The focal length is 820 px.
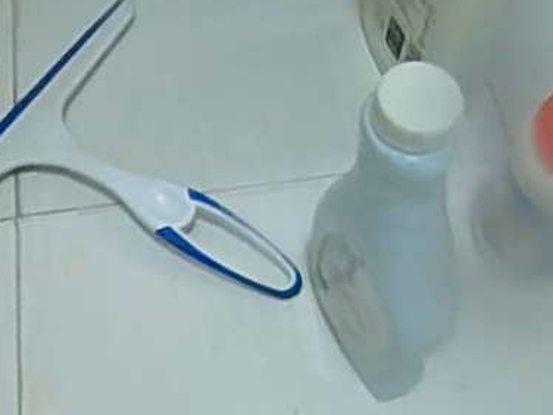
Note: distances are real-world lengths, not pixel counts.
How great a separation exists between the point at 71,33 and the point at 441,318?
32.6 cm

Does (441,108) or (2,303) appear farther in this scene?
(2,303)

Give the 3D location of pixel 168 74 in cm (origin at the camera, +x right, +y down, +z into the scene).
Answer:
(-7.1, -8.8, 54.1)

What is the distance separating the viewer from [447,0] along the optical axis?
44.0 centimetres

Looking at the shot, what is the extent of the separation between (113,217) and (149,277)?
0.045m

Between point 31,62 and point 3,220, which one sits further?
point 31,62

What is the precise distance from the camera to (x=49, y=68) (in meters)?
0.533

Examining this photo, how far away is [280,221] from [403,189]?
0.655ft

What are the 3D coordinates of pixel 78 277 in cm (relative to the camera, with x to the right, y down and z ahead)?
(-11.3, 4.0, 46.9)

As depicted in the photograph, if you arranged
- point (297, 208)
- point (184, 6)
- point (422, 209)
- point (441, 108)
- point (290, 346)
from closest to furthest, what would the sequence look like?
point (441, 108) < point (422, 209) < point (290, 346) < point (297, 208) < point (184, 6)

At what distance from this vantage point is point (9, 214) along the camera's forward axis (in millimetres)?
483

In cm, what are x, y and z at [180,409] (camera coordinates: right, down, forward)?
(-5.0, 10.5, 42.6)

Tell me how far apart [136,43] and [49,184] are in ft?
0.402

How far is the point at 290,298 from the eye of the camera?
459 millimetres

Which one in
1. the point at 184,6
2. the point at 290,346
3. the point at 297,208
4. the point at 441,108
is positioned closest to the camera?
the point at 441,108

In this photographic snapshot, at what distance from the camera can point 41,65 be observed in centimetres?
53.5

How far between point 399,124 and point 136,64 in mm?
308

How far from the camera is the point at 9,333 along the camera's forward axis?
0.449 meters

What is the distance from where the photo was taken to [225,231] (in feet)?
1.582

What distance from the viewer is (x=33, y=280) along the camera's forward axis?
0.466 metres

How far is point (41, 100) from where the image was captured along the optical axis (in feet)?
1.696

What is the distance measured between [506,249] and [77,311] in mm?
241
